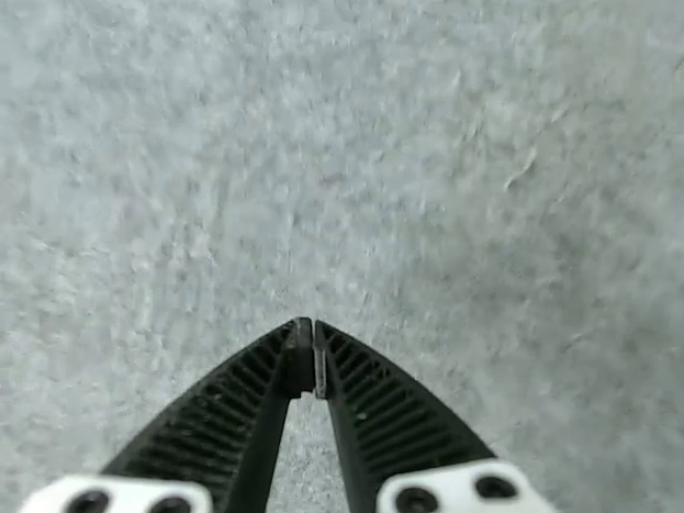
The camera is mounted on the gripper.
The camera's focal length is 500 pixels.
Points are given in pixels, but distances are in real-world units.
(1) Can you estimate how far the spot at (10, 491) is from the spot at (20, 487)?
Solution: approx. 0.005 metres
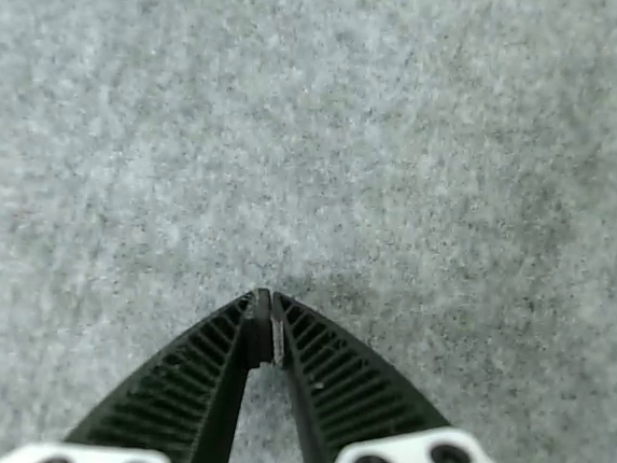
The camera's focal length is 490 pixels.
(2) Can you estimate how far the spot at (164, 193) is from the spot at (171, 431)?
Solution: approx. 0.073 metres
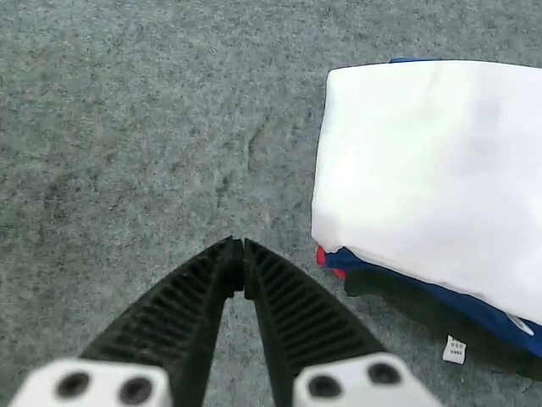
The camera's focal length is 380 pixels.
(3) Can you estimate how far the spot at (454, 344) is from the spot at (493, 122)?
Solution: approx. 0.134 metres
